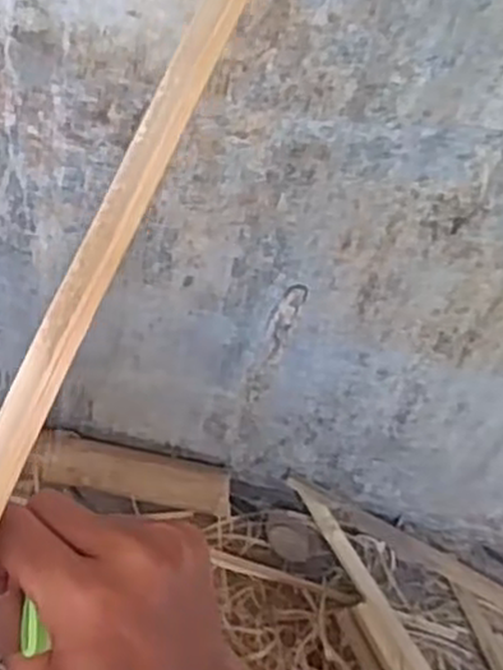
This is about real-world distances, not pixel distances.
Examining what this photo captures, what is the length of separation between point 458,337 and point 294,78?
0.359 metres

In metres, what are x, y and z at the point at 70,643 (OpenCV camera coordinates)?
(-0.067, 0.111, 0.311)

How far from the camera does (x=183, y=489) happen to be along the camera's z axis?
1.116m

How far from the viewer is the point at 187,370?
1.030m

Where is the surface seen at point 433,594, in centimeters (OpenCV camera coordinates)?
(22.1, 32.0, 115.5)

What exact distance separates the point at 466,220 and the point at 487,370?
0.719ft

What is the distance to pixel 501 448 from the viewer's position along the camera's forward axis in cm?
106.3

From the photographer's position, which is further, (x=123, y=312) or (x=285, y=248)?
(x=123, y=312)

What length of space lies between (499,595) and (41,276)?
68.3cm

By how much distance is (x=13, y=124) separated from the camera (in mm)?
750

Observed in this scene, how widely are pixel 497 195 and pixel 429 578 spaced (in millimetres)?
588

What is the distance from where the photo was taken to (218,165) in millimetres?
770

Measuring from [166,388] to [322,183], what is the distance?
39.5 centimetres

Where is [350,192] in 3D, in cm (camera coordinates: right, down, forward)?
(8.9, -13.4, 78.1)

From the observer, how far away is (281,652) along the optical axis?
1038 mm

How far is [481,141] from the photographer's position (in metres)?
0.725

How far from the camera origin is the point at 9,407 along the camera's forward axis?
0.982 feet

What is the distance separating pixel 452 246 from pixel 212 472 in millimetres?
497

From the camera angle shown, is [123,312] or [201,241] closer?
[201,241]

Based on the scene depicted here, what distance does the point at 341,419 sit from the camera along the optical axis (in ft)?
3.480
